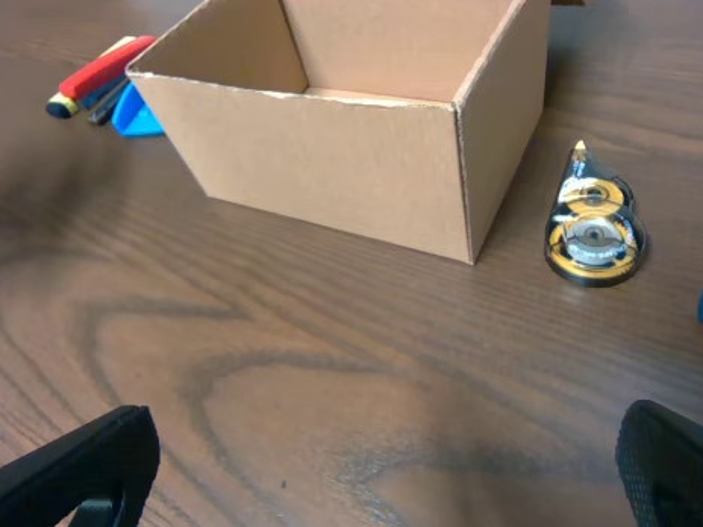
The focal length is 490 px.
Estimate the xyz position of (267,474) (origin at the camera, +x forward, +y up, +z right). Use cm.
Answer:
(21.7, -9.2, -3.6)

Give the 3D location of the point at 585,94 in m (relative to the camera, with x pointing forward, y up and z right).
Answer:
(0.317, 0.113, 0.157)

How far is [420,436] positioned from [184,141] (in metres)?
0.205

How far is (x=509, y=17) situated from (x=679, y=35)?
206 mm

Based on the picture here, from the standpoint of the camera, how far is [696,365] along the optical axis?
19.7 centimetres

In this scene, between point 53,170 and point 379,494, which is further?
point 53,170

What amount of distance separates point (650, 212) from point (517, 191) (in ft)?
0.231

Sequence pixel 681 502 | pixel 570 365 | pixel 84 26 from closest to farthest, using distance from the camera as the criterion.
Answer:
1. pixel 681 502
2. pixel 570 365
3. pixel 84 26

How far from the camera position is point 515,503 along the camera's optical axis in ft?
0.607

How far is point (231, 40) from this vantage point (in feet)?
1.066

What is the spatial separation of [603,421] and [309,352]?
5.39 inches

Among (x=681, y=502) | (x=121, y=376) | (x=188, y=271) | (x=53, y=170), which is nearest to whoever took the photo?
(x=681, y=502)

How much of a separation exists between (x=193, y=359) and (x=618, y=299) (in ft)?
0.709

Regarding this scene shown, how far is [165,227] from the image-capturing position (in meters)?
0.337

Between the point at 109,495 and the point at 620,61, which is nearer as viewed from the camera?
the point at 109,495

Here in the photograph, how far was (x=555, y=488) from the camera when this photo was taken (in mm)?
185

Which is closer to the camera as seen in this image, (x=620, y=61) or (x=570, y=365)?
(x=570, y=365)

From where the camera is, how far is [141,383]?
264mm

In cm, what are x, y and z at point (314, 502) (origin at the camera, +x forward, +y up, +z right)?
(20.5, -9.9, -1.5)

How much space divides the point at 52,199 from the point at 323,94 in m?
0.225

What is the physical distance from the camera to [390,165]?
0.216 m

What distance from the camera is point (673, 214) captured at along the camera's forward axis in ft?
0.803

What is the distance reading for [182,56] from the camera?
29.7cm
